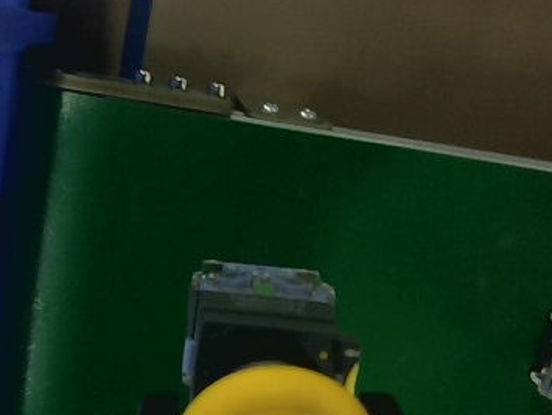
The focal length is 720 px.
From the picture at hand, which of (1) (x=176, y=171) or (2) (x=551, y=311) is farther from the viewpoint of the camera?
(2) (x=551, y=311)

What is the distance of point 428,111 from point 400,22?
1.73 inches

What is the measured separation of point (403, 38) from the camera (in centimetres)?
33.9

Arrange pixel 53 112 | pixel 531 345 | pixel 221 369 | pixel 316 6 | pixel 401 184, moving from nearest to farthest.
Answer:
pixel 221 369 → pixel 53 112 → pixel 401 184 → pixel 531 345 → pixel 316 6

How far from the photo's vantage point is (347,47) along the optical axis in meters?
0.337

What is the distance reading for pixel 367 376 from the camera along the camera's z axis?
0.967ft

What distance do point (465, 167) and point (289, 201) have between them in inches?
2.65

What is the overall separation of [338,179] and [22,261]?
124 mm

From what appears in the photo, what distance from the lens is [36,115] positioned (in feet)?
0.843

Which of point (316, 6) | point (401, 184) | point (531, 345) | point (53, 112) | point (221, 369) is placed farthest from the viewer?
point (316, 6)

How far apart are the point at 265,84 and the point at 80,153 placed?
0.107 metres

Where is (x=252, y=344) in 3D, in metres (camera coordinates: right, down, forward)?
(-0.005, 0.031, 0.167)

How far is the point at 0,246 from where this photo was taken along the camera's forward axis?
266 millimetres

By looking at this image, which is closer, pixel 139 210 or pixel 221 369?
pixel 221 369

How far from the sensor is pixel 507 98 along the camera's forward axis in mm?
351

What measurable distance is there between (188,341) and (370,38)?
20.2 cm

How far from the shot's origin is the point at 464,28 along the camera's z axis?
0.341 metres

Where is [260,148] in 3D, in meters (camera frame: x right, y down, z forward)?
(-0.006, -0.022, 0.270)

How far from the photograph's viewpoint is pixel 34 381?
0.280 metres

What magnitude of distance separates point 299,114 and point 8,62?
4.34 inches

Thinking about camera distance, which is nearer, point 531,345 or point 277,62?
point 531,345

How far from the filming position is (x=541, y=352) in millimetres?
301

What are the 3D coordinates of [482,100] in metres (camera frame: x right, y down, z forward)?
(0.097, -0.051, 0.350)
